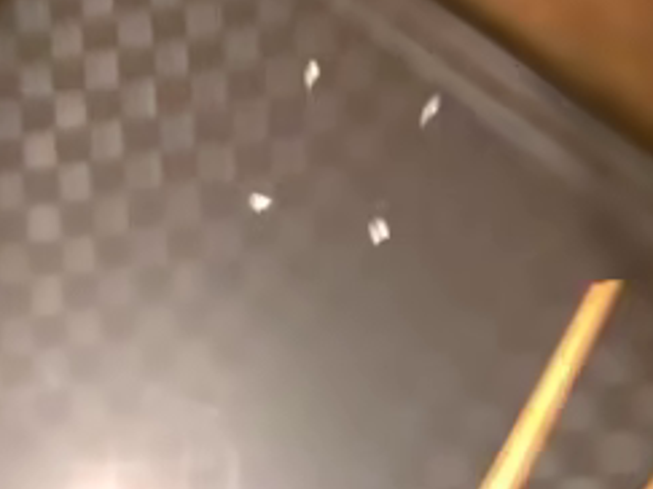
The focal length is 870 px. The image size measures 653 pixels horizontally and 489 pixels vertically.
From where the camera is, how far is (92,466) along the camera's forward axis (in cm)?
28.6

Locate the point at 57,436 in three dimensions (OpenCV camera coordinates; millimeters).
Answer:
(-88, 62, 289)

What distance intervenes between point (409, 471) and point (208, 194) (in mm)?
105

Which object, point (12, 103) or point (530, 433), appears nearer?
point (530, 433)

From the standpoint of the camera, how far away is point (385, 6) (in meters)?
0.273

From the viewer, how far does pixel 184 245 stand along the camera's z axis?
28.3 centimetres

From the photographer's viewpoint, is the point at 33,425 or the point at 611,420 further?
the point at 33,425

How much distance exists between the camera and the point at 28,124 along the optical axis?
295 mm

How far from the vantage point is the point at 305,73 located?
0.278 meters

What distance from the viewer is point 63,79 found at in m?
0.293

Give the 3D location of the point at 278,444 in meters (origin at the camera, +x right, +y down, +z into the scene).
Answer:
(-0.015, 0.061, 0.276)

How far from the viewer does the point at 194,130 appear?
0.284 meters

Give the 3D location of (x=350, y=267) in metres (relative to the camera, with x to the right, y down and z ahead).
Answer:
(0.007, 0.007, 0.274)

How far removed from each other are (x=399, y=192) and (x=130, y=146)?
0.091m

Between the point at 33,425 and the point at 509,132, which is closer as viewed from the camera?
the point at 509,132

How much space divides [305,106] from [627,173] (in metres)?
0.100

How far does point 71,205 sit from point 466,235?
131mm

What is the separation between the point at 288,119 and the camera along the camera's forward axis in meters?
0.279

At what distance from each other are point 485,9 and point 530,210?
65 mm

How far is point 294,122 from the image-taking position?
0.914 ft

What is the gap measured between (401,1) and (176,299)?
120 mm
